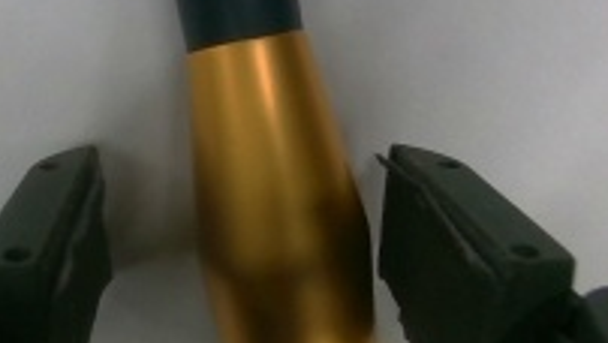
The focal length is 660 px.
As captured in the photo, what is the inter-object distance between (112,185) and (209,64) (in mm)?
30

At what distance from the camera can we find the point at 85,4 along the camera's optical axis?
9.6cm

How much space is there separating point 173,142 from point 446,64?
4.8 cm

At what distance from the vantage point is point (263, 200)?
86 mm

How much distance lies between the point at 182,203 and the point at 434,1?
0.05 m

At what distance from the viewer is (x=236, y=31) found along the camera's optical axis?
3.35 inches

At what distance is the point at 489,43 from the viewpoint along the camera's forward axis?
116 mm

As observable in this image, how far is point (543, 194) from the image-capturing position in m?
0.12

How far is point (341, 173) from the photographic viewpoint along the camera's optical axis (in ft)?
0.29

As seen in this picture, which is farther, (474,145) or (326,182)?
(474,145)

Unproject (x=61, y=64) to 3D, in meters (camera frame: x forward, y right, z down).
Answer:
(0.097, -0.038, -0.017)

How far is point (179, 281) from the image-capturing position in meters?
0.11

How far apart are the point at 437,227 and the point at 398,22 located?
0.04 metres

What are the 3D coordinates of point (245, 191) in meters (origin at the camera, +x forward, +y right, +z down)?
(0.086, -0.008, 0.003)

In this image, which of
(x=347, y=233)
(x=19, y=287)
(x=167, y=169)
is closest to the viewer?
(x=19, y=287)

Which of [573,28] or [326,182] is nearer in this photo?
[326,182]

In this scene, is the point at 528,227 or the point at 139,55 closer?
the point at 528,227

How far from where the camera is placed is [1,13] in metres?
0.09

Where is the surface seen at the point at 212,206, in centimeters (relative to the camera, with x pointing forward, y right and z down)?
(8.8, -1.3, 0.5)

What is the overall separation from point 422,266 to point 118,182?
49 millimetres

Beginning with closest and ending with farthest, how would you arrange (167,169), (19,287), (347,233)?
(19,287) < (347,233) < (167,169)

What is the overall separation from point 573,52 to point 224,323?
0.255 feet

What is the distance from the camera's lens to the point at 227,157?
86 millimetres
